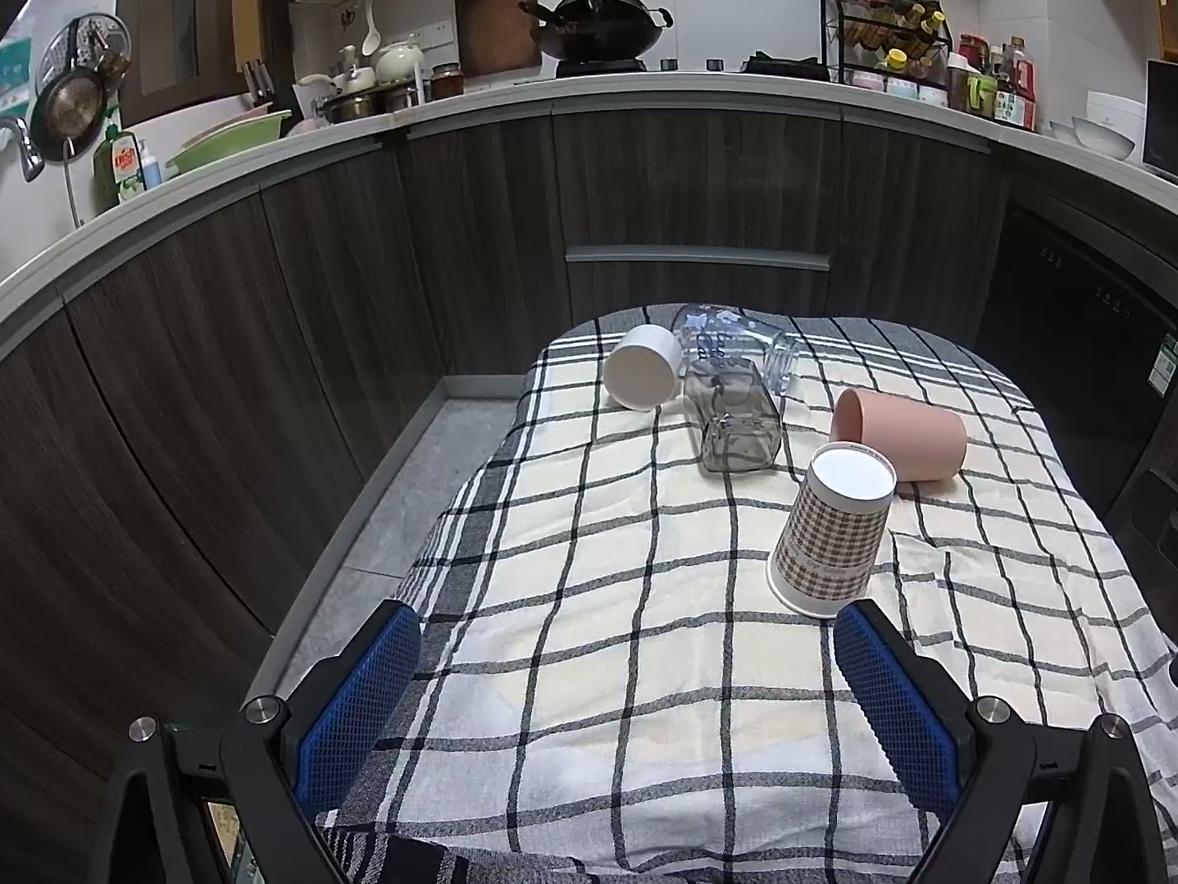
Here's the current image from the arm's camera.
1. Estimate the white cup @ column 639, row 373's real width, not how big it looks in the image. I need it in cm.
Around 6.7 centimeters across.
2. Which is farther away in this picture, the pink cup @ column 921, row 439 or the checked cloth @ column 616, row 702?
The pink cup is deeper.
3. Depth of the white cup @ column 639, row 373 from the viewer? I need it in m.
I'd estimate 0.447 meters.
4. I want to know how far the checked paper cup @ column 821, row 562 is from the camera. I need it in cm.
That's 27.2 centimeters.
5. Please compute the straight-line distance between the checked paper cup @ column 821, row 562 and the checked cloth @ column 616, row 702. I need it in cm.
About 14.1 centimeters.
